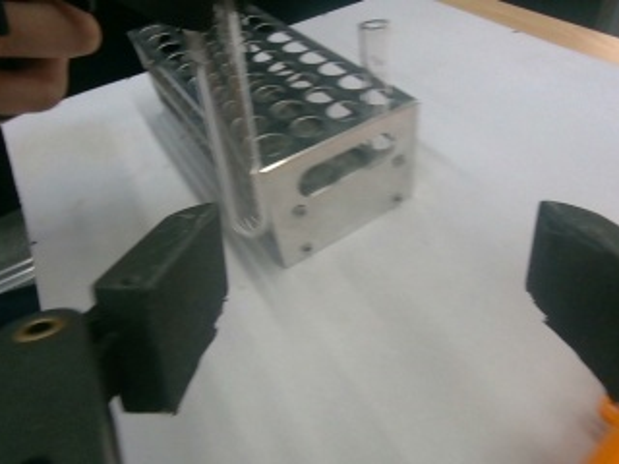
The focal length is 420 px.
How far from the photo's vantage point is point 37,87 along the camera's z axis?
0.604 feet

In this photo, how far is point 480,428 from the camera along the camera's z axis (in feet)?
0.58

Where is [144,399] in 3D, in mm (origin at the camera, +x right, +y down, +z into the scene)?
(-28, 29, 74)

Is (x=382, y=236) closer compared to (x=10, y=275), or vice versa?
(x=382, y=236)

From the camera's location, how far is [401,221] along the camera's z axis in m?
0.27

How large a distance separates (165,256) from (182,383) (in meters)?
0.02

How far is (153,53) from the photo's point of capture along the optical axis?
33.0 cm

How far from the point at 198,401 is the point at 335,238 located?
0.387ft

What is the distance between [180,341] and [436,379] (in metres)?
0.15

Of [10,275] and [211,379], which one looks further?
[10,275]

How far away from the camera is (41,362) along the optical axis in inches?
2.34

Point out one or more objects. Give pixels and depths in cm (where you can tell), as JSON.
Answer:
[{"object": "silver rack", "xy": [325, 126], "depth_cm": 22.4}, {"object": "held tube", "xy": [233, 136]}]

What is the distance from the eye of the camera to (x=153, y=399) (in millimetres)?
74

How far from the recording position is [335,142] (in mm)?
219

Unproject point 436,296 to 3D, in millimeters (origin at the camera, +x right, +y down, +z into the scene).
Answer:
(70, 36, 227)

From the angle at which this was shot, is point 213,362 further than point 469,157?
No

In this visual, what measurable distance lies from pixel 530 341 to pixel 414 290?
6.4 cm

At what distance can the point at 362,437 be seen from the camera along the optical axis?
18.4cm
